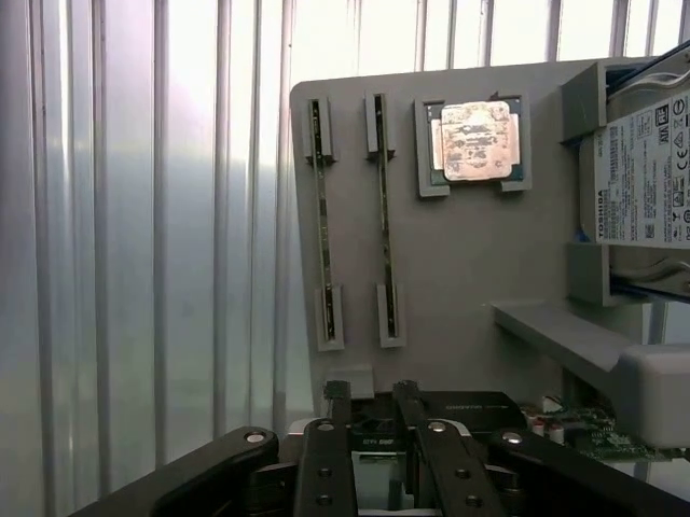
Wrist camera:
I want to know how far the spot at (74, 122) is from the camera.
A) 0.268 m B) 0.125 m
A
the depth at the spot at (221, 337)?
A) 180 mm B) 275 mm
B
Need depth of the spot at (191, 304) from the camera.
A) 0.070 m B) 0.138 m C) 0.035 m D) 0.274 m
D
